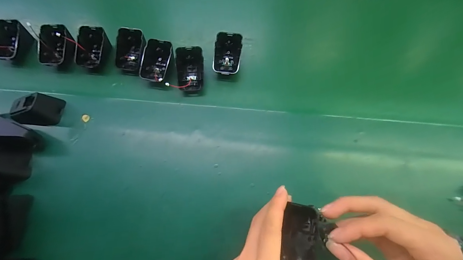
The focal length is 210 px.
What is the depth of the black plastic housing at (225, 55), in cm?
35.1
